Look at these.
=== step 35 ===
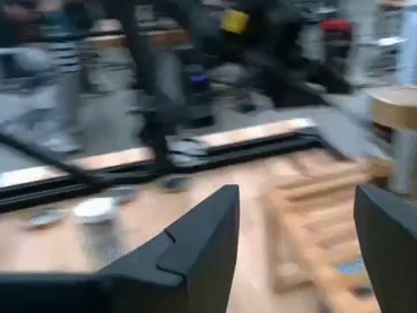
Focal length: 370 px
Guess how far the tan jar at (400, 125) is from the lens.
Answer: 12.4 inches
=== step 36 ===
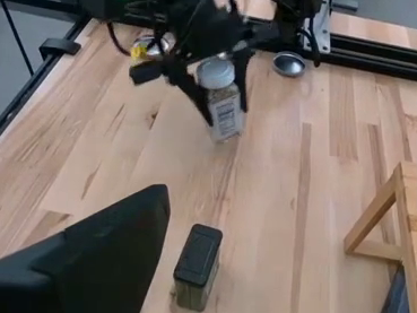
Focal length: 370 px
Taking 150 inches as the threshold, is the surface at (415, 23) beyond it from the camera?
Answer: no
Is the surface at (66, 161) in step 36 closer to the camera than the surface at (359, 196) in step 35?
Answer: no
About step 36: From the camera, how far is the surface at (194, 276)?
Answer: 13.3 inches
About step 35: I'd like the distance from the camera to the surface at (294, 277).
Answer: 19.7 inches
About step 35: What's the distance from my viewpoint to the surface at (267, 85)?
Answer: 17.5 inches
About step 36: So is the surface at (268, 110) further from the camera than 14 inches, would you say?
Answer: yes
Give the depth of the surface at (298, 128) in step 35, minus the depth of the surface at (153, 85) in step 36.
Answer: 11.3 inches
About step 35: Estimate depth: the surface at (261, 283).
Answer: 20.1 inches
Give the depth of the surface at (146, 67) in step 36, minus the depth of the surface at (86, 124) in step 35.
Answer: -99.9 inches
